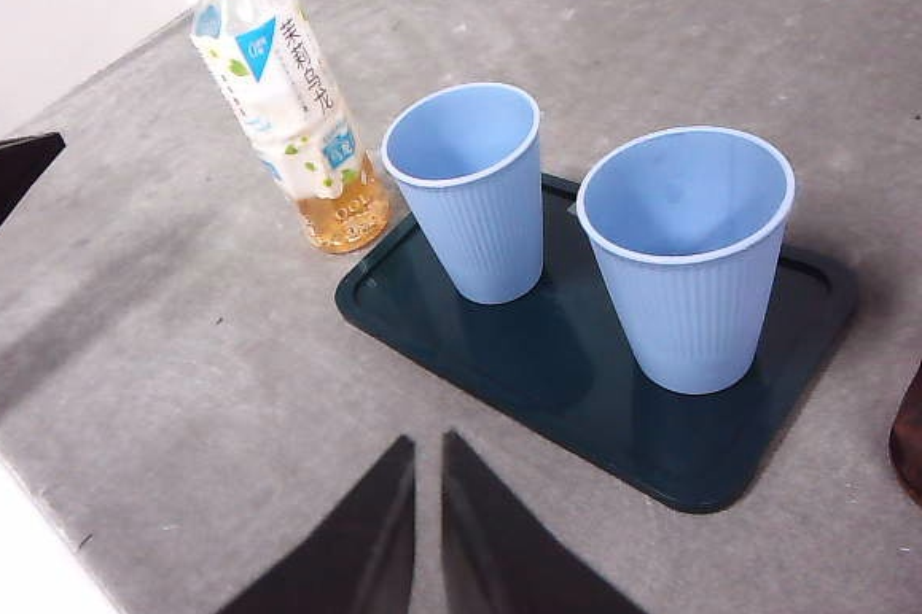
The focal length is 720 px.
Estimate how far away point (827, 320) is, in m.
0.35
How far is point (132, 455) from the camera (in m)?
0.43
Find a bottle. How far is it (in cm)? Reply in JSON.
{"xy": [250, 34], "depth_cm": 36.4}
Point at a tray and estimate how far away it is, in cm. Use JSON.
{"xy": [545, 358], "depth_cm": 38.3}
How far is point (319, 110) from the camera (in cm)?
41.4
